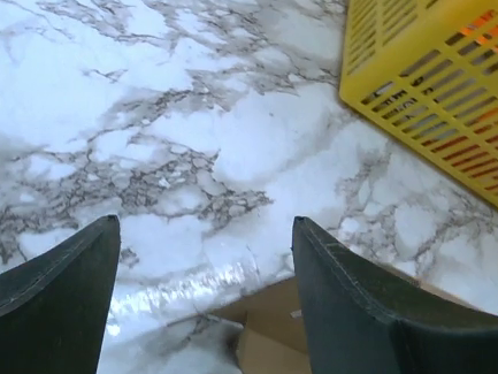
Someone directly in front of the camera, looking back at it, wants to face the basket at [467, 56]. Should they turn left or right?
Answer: left
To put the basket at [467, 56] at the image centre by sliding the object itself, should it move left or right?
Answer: left
